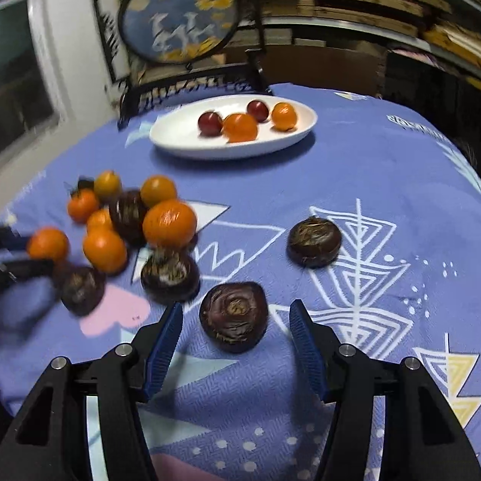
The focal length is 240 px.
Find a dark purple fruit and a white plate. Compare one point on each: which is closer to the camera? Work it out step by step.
Dark purple fruit: pixel (234, 311), depth ~ 13.2 cm
White plate: pixel (174, 132), depth ~ 35.3 cm
Compare the depths: 13.2 < 35.3
Closer: dark purple fruit
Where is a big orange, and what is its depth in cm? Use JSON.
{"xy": [170, 224], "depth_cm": 17.1}
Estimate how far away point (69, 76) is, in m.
0.84
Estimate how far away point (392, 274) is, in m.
0.15
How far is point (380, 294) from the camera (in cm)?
14.1
